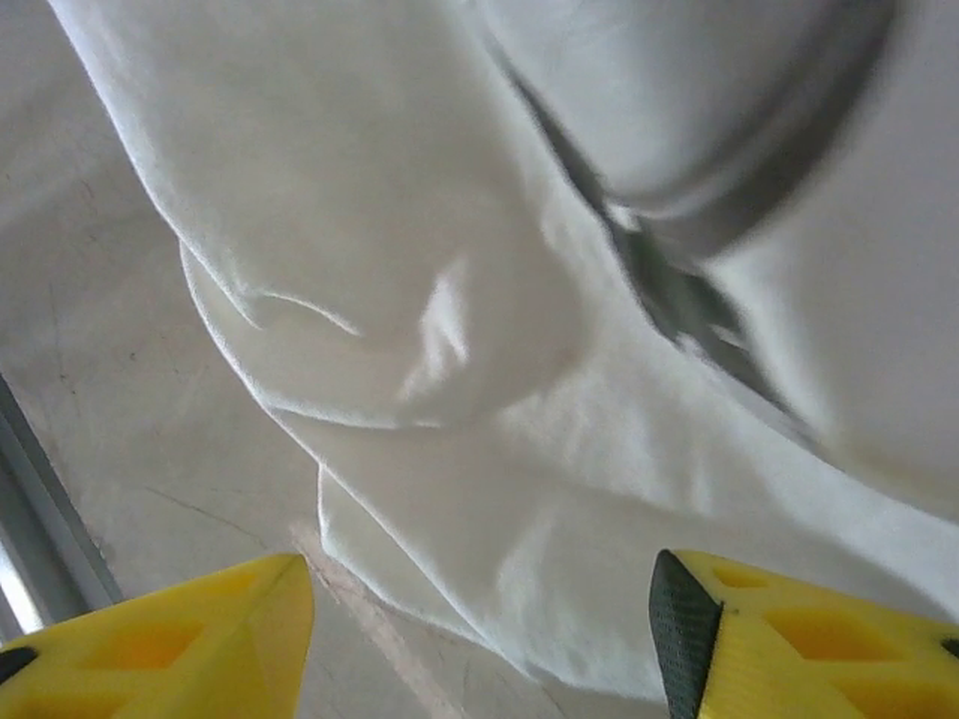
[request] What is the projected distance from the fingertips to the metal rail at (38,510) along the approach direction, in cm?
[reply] About 11.5cm.
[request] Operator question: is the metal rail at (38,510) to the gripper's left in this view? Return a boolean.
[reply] True
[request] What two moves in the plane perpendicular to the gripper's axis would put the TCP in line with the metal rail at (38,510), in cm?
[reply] Left by 17.6cm / down by 8.4cm.
